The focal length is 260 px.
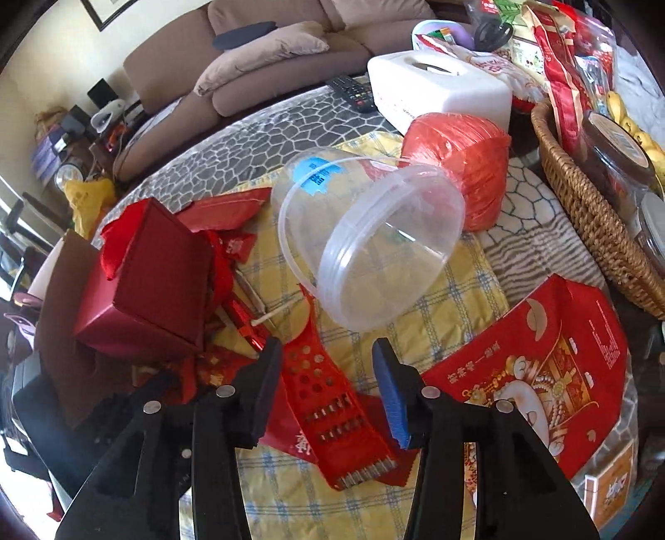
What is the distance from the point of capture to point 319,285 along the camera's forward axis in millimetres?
135

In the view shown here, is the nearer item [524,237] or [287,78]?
[524,237]

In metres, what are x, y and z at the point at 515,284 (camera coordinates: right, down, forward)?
(0.161, 0.007, 0.175)

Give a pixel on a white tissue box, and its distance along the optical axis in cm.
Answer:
[437, 87], 17.8 cm

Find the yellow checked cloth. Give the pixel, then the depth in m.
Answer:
[449, 287], 0.191 m

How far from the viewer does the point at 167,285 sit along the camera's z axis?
0.640 ft

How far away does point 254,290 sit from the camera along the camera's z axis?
0.247 metres

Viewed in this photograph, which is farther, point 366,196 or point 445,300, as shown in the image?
point 445,300

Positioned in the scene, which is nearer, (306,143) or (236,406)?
(236,406)

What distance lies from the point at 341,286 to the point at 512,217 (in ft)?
0.669

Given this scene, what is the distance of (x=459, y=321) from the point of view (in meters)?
0.175

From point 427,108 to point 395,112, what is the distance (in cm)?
8.4

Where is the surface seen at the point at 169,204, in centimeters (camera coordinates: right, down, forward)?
(-28.7, -13.0, 39.2)

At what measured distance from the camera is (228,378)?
0.637ft

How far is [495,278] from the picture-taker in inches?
7.11

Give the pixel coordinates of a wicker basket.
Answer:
(590, 208)

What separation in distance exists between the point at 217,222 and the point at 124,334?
6.58 inches

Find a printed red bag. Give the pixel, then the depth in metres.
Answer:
[536, 370], 0.121 metres

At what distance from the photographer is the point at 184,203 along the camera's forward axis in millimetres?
374

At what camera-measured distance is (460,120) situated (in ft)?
0.485

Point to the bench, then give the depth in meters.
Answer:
(258, 137), 0.400 meters

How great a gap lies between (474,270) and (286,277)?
0.561ft

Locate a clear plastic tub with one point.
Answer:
(374,245)
